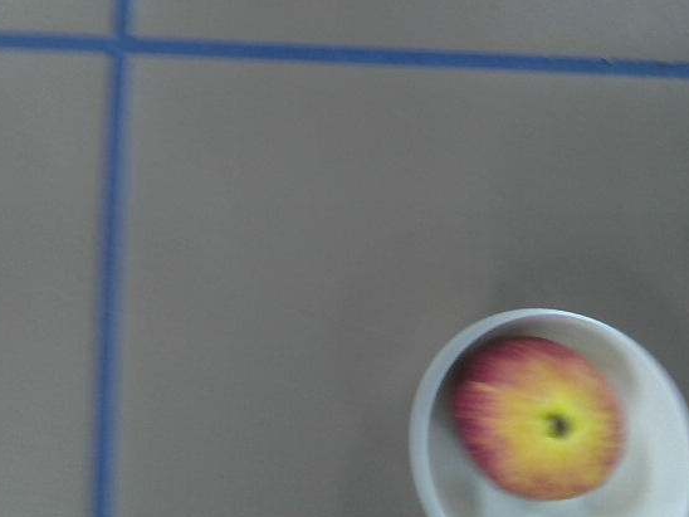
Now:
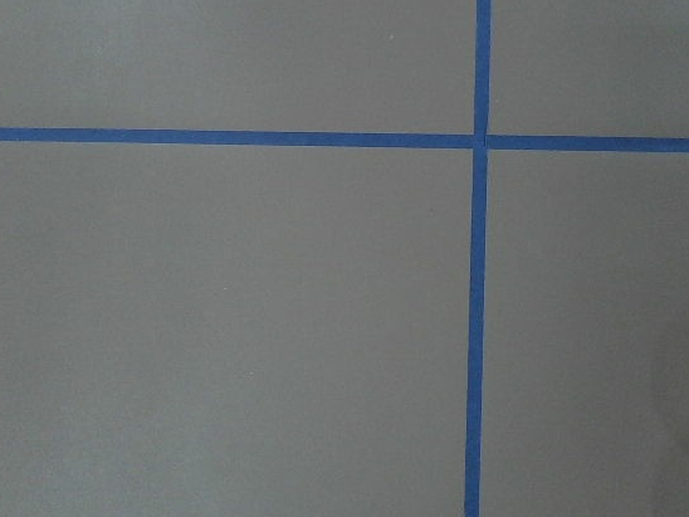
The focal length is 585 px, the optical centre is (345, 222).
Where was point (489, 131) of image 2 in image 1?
[129, 33]
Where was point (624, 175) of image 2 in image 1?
[294, 89]
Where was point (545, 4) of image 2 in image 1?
out of view
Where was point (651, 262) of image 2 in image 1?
[327, 196]
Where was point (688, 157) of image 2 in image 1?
[371, 68]
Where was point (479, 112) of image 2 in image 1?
[119, 13]
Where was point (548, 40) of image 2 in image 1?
out of view
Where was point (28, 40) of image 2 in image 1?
out of view
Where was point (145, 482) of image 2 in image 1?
out of view
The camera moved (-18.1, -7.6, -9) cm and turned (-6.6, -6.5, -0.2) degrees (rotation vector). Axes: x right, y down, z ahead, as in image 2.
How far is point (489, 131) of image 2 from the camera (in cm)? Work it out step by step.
In image 1: (129, 33)
Lens distortion: small
Corrected for the turn = (129, 33) rotated by (6.6, 6.5, 0.2) degrees = (195, -37)
Shift in x = 195 - 489 = -294 px
Pixels from centre = 195 - 345 = -150 px
Depth = (focal length · move right - pixels from centre · move ahead) / shift = (585 · (-18.1) - (-150) · (-9)) / (-294) = (-10588.5 - 1350) / (-294) = -11938.5 / (-294) = 40.6 cm
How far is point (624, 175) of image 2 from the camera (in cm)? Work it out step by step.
In image 1: (294, 89)
Lens distortion: small
Corrected for the turn = (294, 89) rotated by (6.6, 6.5, 0.2) degrees = (361, 16)
Shift in x = 361 - 624 = -263 px
Pixels from centre = 361 - 345 = 16 px
Depth = (focal length · move right - pixels from centre · move ahead) / shift = (585 · (-18.1) - 16 · (-9)) / (-263) = (-10588.5 - (-144)) / (-263) = -10444.5 / (-263) = 39.7 cm
